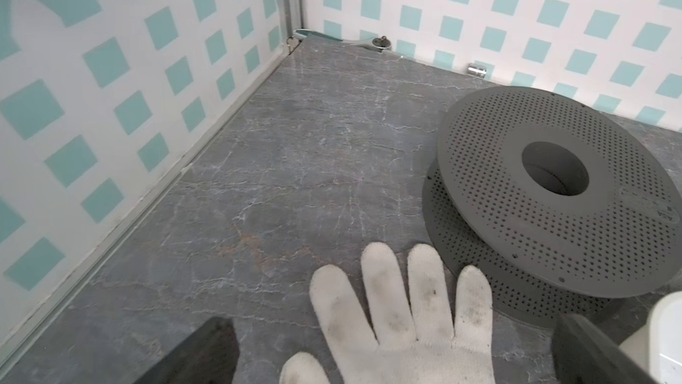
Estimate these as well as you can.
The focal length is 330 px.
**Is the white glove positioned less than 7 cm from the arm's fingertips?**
Nope

